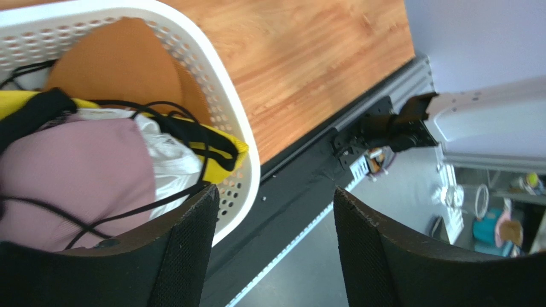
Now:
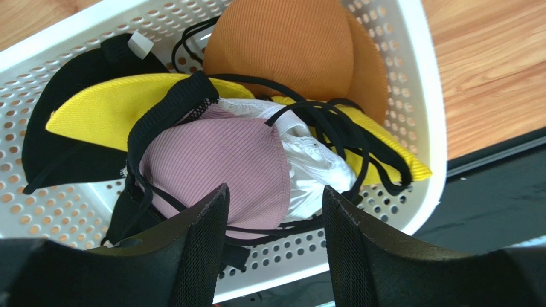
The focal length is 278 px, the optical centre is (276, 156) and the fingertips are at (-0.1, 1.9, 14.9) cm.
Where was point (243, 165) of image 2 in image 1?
[113, 157]
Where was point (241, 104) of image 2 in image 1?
[100, 111]
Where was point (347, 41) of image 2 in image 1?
[175, 76]
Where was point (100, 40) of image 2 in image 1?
out of view
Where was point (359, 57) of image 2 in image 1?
[185, 89]
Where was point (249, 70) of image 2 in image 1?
[97, 95]
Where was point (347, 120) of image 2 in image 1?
[187, 121]
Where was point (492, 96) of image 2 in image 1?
[272, 118]
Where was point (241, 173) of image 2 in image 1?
[112, 165]
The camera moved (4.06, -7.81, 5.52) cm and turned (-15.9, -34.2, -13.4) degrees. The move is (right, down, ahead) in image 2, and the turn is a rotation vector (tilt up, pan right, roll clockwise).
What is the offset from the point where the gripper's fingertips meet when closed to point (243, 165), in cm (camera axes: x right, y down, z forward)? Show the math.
In image 1: (113, 157)
Lens distortion: small
With the camera's turn undone = (113, 157) rotated by (15.9, 34.2, 13.4) degrees = (304, 65)
Parallax in y = 65 - 165 = -100 px
Pixels from centre = 65 - 156 = -91 px
Depth = (focal length × move down - pixels from centre × move ahead) / parallax = (278 × (-7.81) - (-91) × 5.52) / (-100) = (-2171.18 - (-502.32)) / (-100) = -1668.86 / (-100) = 16.7 cm
Right of the camera = (x - centre x) × depth / focal length = (243 - 276) × 16.7 / 278 = -2.0 cm
Down from the camera = (y - centre y) × depth / focal length = (165 - 156) × 16.7 / 278 = 0.5 cm
Offset = (right, down, depth) - fingertips = (-2.0, 0.5, 16.7) - (-0.1, 1.9, 14.9) = (-1.9, -1.4, 1.8) cm
Between the fingers? no
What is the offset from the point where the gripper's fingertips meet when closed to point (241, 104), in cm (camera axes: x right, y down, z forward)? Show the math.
In image 1: (100, 111)
Lens distortion: small
With the camera's turn undone = (100, 111) rotated by (15.9, 34.2, 13.4) degrees = (301, 19)
Parallax in y = 19 - 104 = -85 px
Pixels from centre = 19 - 156 = -137 px
Depth = (focal length × move down - pixels from centre × move ahead) / parallax = (278 × (-7.81) - (-137) × 5.52) / (-85) = (-2171.18 - (-756.24)) / (-85) = -1414.94 / (-85) = 16.6 cm
Right of the camera = (x - centre x) × depth / focal length = (241 - 276) × 16.6 / 278 = -2.1 cm
Down from the camera = (y - centre y) × depth / focal length = (104 - 156) × 16.6 / 278 = -3.1 cm
Offset = (right, down, depth) - fingertips = (-2.1, -3.1, 16.6) - (-0.1, 1.9, 14.9) = (-2.0, -5.0, 1.7) cm
Between the fingers? no
